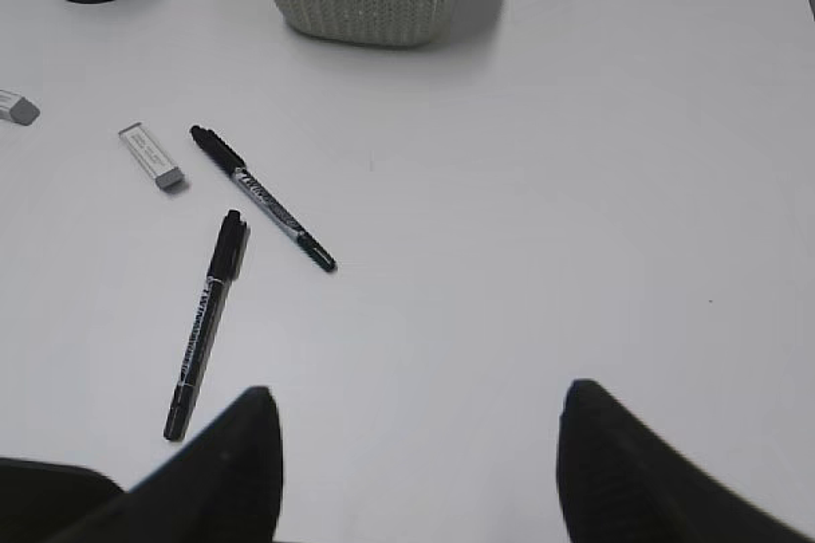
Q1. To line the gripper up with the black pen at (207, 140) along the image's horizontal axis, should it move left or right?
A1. Left.

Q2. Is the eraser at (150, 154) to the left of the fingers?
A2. Yes.

